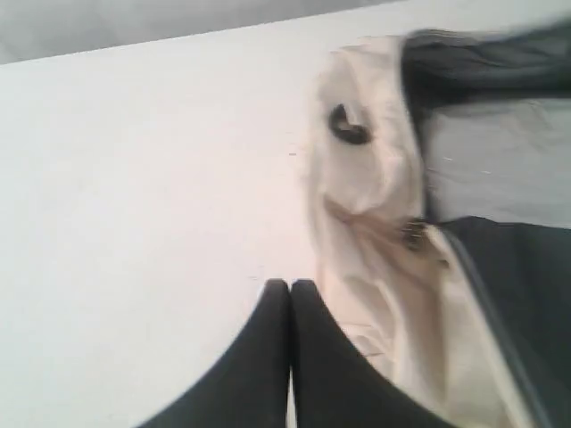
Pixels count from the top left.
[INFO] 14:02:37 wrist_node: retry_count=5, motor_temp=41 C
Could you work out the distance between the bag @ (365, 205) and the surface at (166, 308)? 24.4 centimeters.
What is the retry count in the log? 5 retries
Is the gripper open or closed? It looks closed
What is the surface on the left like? Plain white, with no pattern
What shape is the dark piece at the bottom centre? It is a triangular wedge that comes to a point at the top.
